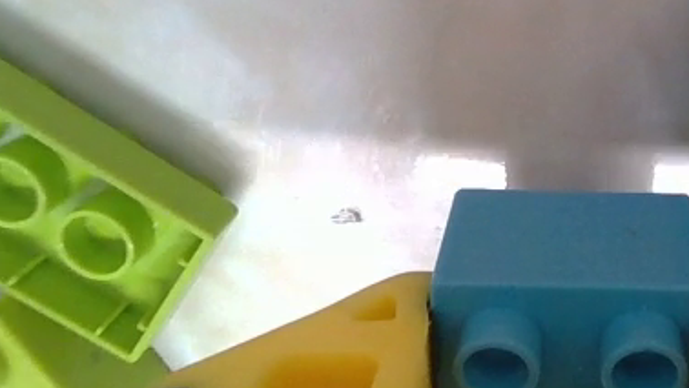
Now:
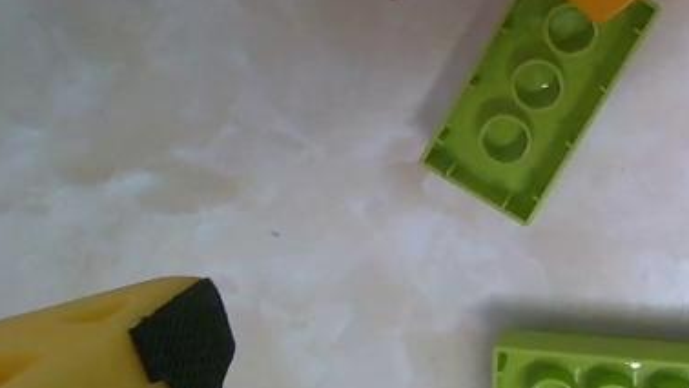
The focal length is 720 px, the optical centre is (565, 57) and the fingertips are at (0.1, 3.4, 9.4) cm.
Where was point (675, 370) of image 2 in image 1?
[124, 194]
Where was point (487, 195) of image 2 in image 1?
out of view
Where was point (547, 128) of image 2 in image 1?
out of view
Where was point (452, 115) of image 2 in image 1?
out of view
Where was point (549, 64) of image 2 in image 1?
out of view
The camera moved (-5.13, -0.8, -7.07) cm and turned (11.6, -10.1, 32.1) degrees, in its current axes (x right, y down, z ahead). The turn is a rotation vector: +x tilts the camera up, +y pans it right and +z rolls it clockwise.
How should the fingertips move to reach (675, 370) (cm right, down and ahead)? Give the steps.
In image 1: (124, 194)
Lens distortion: small
Corrected for the turn = (124, 194) rotated by (-11.6, 10.1, -32.1) degrees = (424, 517)
Disparity in x = 424 − 675 = -251 px
Pixels from centre = 424 − 565 = -141 px
Depth = (focal length × move right − pixels from centre × move ahead) ÷ disparity = (720 × (-5.13) − (-141) × (-7.07)) ÷ (-251) = (-3693.6 − 996.87) ÷ (-251) = -4690.47 ÷ (-251) = 18.7 cm
Right of the camera = (x − centre x) × depth ÷ focal length = (675 − 565) × 18.7 ÷ 720 = 2.9 cm
Down from the camera = (y − centre y) × depth ÷ focal length = (370 − 57) × 18.7 ÷ 720 = 8.1 cm
From the fingertips = (right, down, depth) − fingertips = (2.9, 8.1, 18.7) − (0.1, 3.4, 9.4) = (2.8, 4.7, 9.3) cm
Between the fingers? no
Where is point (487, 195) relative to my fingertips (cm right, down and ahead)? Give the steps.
In image 1: out of view, so can't triangulate
Depth by eye ≈ 17.9 cm
Right of the camera = (x − centre x) × depth ÷ focal length = (487 − 565) × 17.9 ÷ 720 = -1.9 cm
Down from the camera = (y − centre y) × depth ÷ focal length = (195 − 57) × 17.9 ÷ 720 = 3.4 cm
From the fingertips = (right, down, depth) − fingertips = (-1.9, 3.4, 17.9) − (0.1, 3.4, 9.4) = (-2.0, 0.0, 8.5) cm
Between the fingers? no
